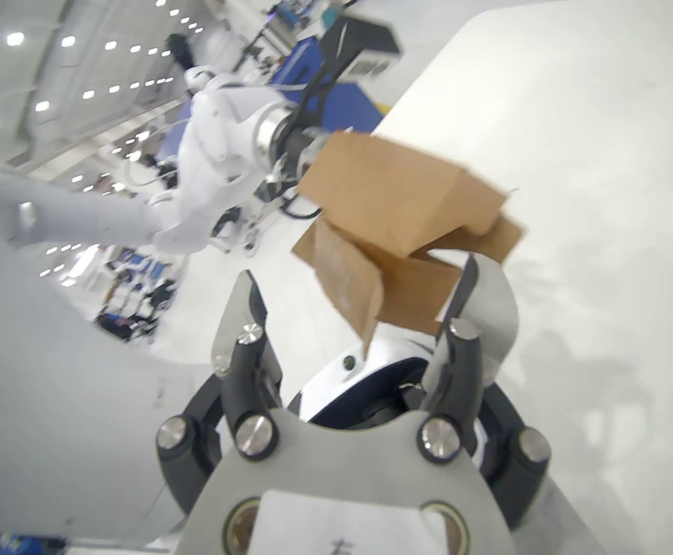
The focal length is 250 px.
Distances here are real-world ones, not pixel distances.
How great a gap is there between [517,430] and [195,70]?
274.6 centimetres

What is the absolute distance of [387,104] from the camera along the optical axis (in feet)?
7.603

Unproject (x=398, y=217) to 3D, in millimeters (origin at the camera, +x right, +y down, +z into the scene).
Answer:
(29, -24, 128)

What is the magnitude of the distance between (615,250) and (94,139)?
8.076m

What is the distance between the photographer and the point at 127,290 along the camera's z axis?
187.59 inches

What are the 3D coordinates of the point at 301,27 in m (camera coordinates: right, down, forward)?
(-0.887, -5.033, 5.103)

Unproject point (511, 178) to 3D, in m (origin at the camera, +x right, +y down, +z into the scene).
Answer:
(0.246, -0.126, 0.365)

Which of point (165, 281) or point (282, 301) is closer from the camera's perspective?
point (282, 301)

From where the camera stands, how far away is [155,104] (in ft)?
19.088

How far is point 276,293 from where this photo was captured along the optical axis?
2.119 m

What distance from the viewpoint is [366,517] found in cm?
4.3

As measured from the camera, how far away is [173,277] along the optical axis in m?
5.167

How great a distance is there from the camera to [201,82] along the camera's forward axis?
1887 mm

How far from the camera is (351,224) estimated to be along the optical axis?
140mm

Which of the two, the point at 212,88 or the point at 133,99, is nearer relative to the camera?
the point at 212,88

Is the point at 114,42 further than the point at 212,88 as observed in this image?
Yes

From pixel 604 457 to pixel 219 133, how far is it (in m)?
0.496

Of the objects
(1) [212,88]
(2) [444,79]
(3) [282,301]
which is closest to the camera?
(1) [212,88]

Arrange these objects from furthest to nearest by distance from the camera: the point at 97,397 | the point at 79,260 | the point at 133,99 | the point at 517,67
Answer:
the point at 133,99 → the point at 79,260 → the point at 517,67 → the point at 97,397

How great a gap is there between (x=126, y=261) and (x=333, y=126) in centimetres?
540.2

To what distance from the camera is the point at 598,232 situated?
0.266m

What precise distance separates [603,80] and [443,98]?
0.294 metres

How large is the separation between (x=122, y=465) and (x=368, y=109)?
1.804m
